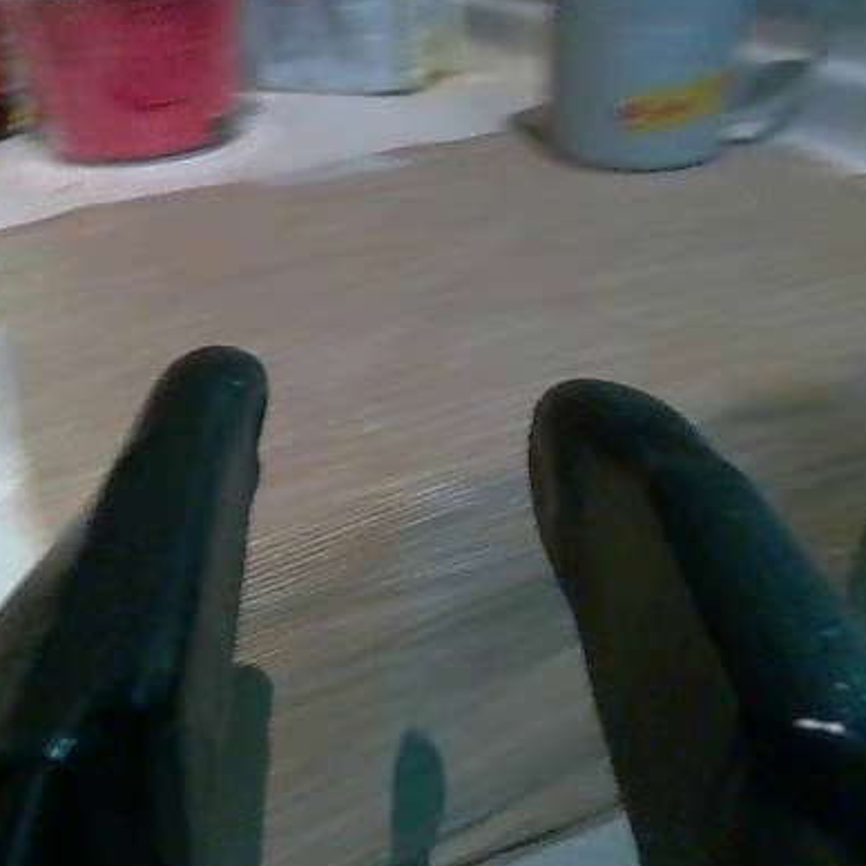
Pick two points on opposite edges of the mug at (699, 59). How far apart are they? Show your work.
Physical size ~ 12.0 cm
Edge pixels: (552, 59), (820, 59)
Apparent size = 820 - 552 = 268 px
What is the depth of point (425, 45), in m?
0.531
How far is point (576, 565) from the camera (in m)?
0.091
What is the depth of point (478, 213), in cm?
35.2
